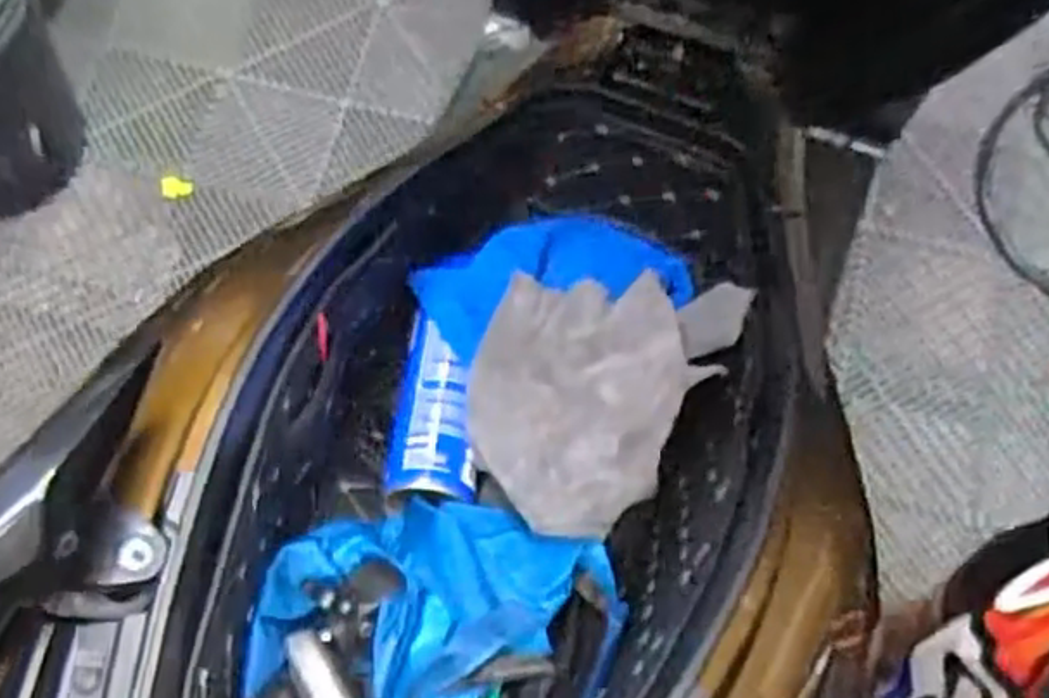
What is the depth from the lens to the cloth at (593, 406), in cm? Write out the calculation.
Edge pixels: (481, 340), (737, 340)
Actual size across the view ≈ 17.6 cm
Size in pixels = 737 - 481 = 256 px
Focal length ≈ 1030 px
Depth = focal length * actual size / size in pixels = 1030 * 17.6 / 256 = 70.8 cm
